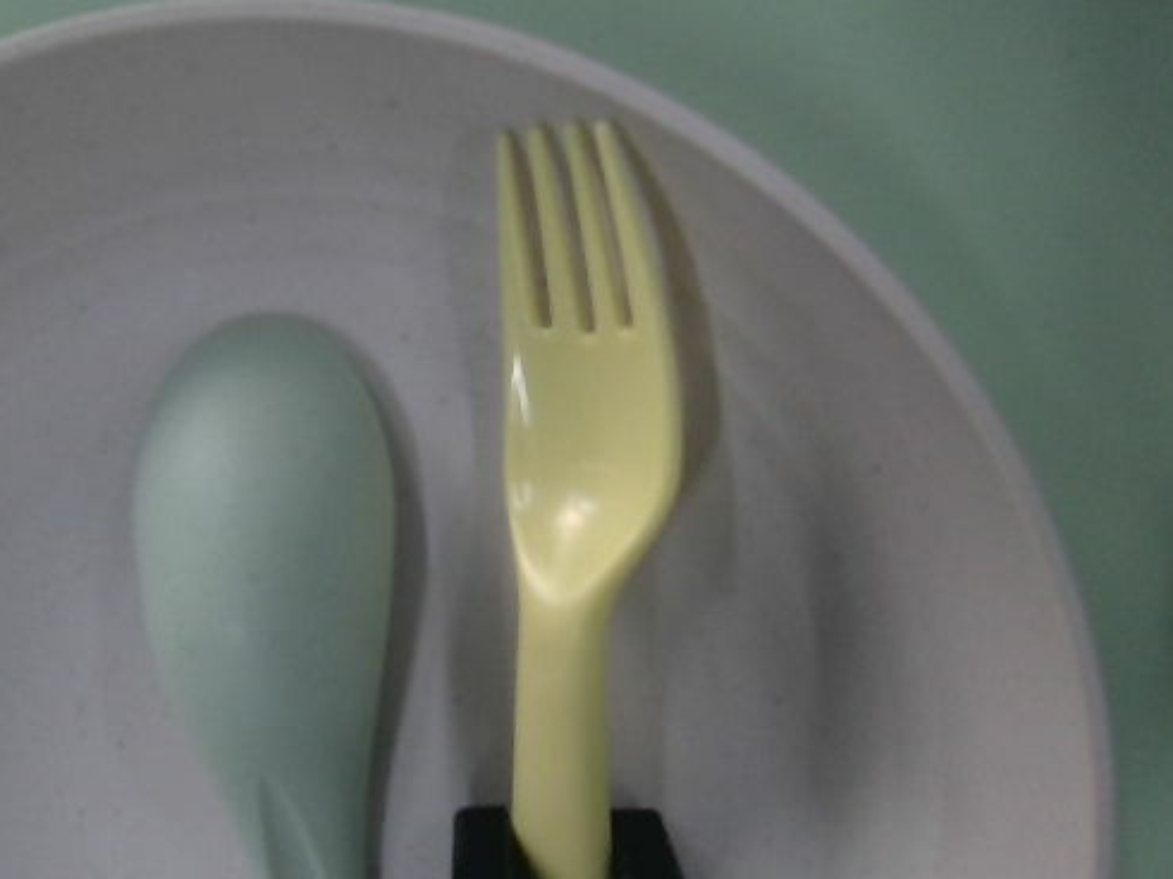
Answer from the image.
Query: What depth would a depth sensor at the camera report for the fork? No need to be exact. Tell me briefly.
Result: Depth: 0.14 metres.
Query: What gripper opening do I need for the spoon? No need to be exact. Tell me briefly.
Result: 0.03 metres wide.
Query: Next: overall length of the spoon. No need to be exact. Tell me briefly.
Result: Around 0.08 metres long.
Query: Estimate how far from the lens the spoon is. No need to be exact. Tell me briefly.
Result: Close to 0.14 metres.
